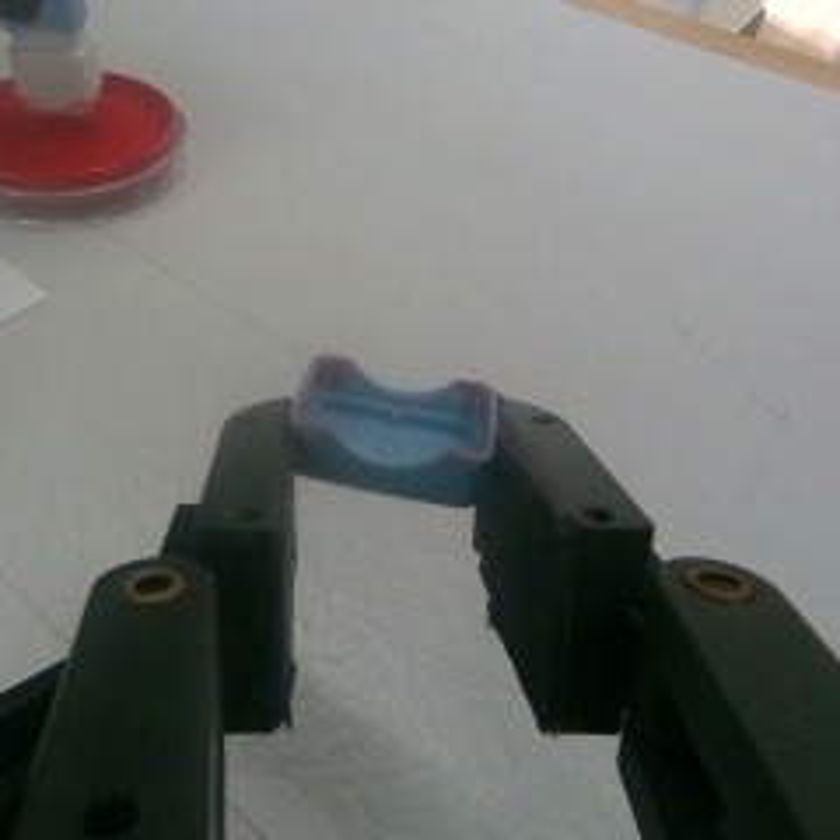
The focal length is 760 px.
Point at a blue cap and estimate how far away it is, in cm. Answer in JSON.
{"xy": [393, 428], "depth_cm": 8.5}
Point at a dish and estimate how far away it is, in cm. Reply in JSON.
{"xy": [64, 141], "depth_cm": 24.6}
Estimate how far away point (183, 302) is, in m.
0.216
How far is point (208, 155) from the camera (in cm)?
27.0
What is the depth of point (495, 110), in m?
0.307
